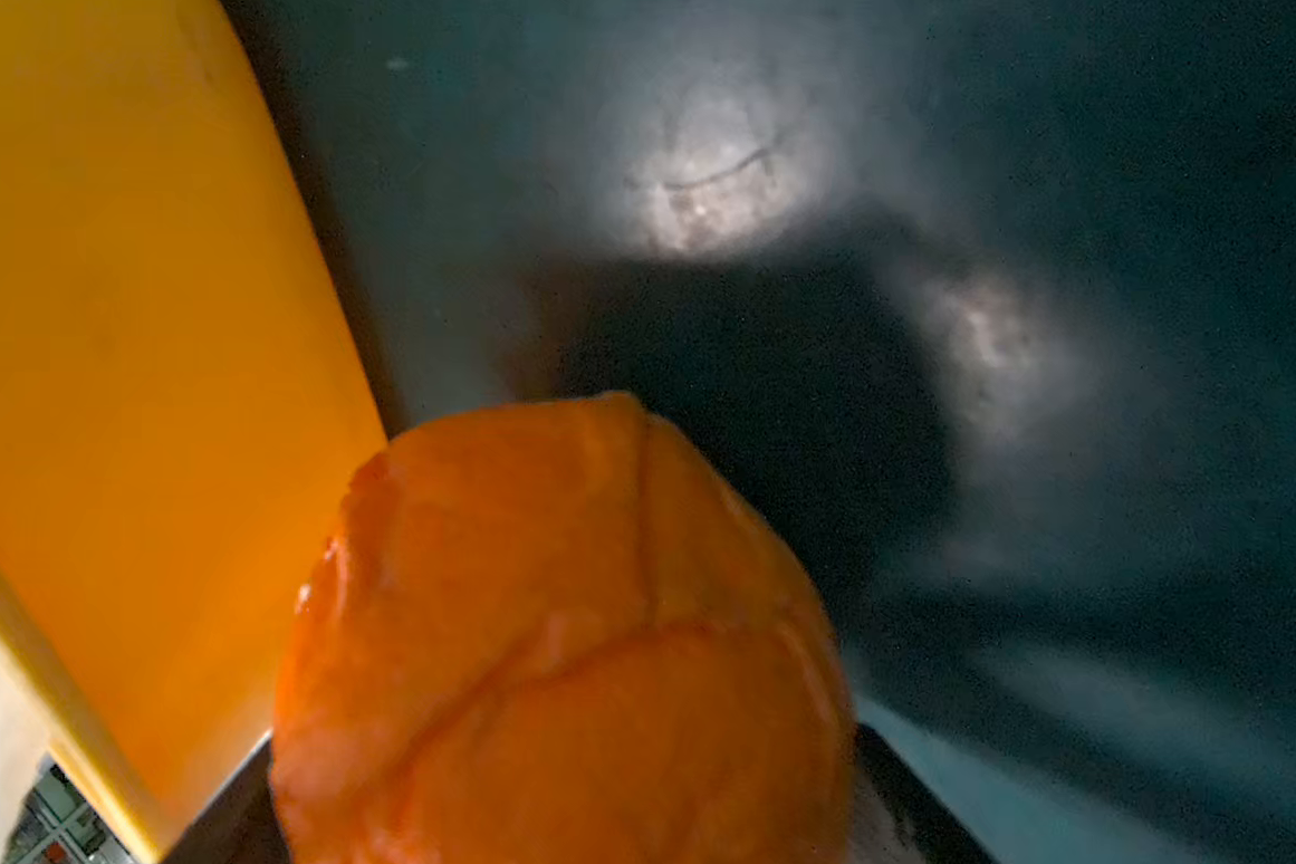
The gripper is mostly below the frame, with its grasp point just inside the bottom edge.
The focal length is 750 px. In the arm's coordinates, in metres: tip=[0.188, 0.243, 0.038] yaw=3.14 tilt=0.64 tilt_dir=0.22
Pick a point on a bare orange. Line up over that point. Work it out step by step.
Bare orange: at (557, 739)
Where the gripper would land: (686, 597)
Error right in the image: about 0.007 m (measured in the arm's xy plane; from this camera angle, the point appears left of the landing spot)
Error up in the image: about 0.027 m (measured in the arm's xy plane; from this camera angle, the point appears below the landing spot)
Image right, in the arm's axes = (cos(yaw), sin(yaw)) = (cos(3.14), sin(3.14)) = (-1.000, 0.002)
Image up, in the arm's axes = (-sin(yaw), cos(yaw)) = (-0.002, -1.000)
Move = error right * image right + error up * image up = 0.007 * (-1.000, 0.002) + 0.027 * (-0.002, -1.000) = (-0.007, -0.027) m
Goal = tip + move = (0.188, 0.243) + (-0.007, -0.027) = (0.181, 0.216) m
Distance to move = sqrt((-0.007)^2 + (-0.027)^2) = 0.028 m
Lined up before the move (within 0.02 m)? 0.028 >= 0.02, so no
